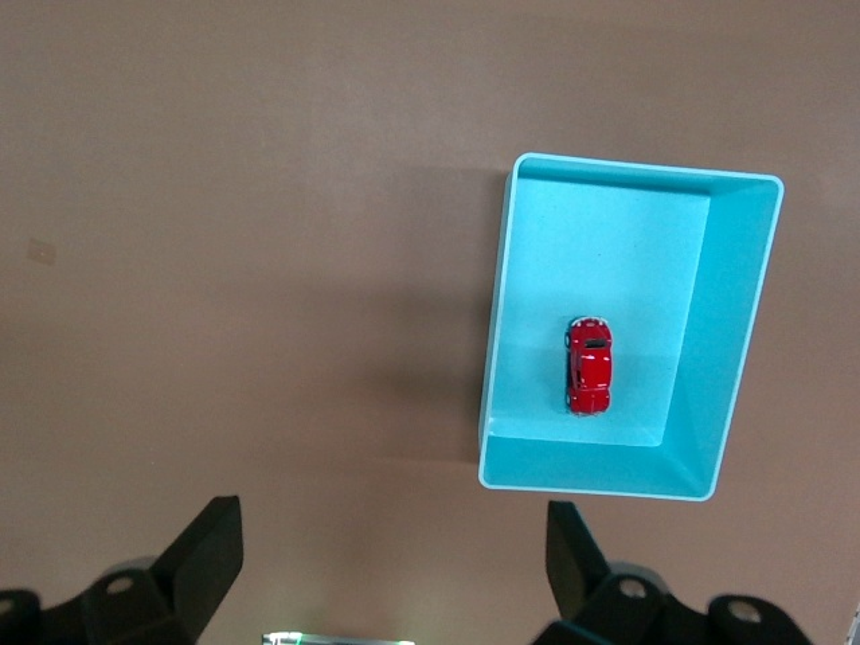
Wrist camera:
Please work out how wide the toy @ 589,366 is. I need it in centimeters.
Around 4.4 cm across.
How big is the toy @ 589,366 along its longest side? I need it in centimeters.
Approximately 10.4 cm.
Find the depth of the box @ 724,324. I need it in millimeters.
Looks like 531 mm.
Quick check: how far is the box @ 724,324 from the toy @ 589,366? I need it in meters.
Somewhere around 0.144 m.
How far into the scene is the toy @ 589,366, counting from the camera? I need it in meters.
Roughly 0.542 m.
